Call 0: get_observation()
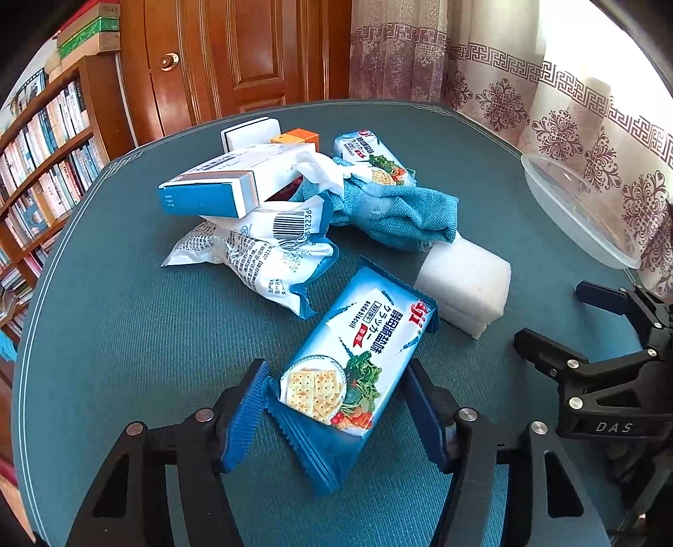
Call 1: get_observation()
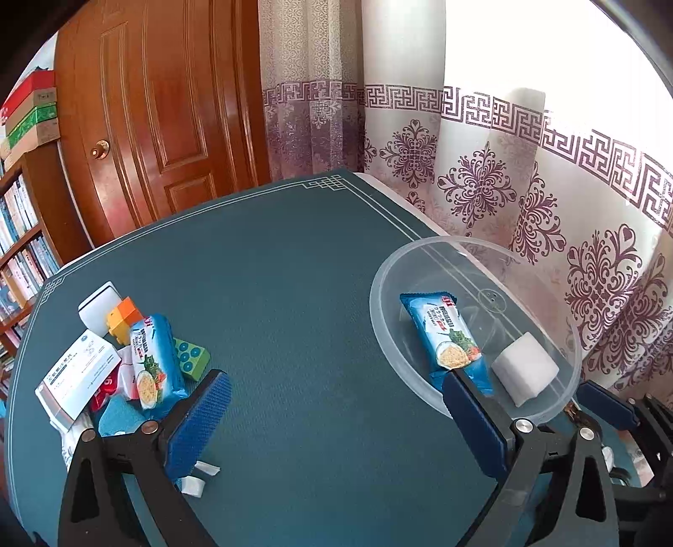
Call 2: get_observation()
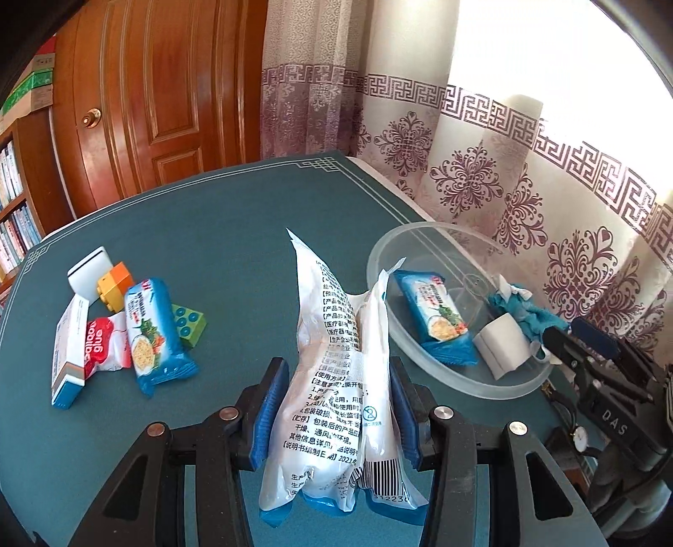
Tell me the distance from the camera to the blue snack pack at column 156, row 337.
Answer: 16.4 centimetres
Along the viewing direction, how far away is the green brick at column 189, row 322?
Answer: 19.8 centimetres
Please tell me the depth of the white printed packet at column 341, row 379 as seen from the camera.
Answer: 9.0 centimetres
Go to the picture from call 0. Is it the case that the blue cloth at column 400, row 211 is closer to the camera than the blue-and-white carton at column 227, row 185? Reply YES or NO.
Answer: NO
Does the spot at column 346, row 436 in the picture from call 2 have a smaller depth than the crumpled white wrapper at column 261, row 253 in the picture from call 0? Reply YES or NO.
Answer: YES
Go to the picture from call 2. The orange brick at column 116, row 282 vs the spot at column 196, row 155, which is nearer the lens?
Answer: the orange brick at column 116, row 282
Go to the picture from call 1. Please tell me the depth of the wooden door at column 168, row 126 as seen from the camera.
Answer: 60.7 centimetres
